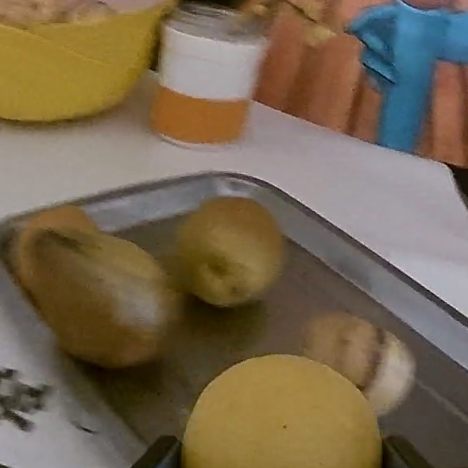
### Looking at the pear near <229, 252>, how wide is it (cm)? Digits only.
5.2

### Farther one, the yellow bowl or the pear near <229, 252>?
yellow bowl

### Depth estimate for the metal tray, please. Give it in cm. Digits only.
35.0

